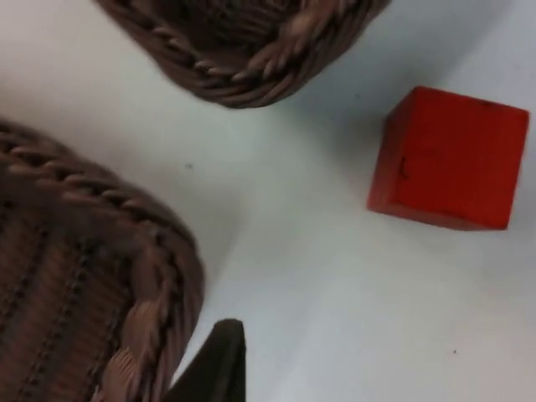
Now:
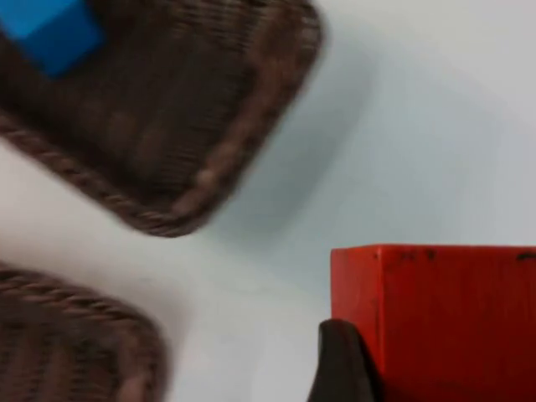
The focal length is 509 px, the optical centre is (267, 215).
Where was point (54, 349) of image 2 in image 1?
[49, 244]
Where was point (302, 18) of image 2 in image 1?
out of view
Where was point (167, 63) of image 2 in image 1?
out of view
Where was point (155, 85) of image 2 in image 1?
out of view
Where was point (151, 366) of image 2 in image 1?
[174, 295]
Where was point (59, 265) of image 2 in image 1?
[67, 129]
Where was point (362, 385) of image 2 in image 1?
on the gripper
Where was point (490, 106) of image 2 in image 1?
out of view
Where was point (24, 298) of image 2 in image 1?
[7, 169]
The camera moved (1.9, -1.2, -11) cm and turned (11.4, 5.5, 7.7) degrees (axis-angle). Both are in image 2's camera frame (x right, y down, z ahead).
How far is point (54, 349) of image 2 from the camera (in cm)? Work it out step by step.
Same point in image 1: (49, 244)
Lens distortion: small
Without the rotation = (49, 244) rotated by (-11.4, -5.5, -7.7) degrees = (-8, 388)
Disparity in x = -8 - 54 = -62 px
Pixels from centre = -8 - 267 = -275 px
Depth = (focal length × move right - pixels from centre × move ahead) / disparity = (509 × 1.9 - (-275) × (-11)) / (-62) = (967.1 - 3025) / (-62) = -2057.9 / (-62) = 33.2 cm
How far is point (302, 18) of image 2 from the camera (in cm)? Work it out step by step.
Same point in image 1: out of view, so can't triangulate
Depth ≈ 35.2 cm
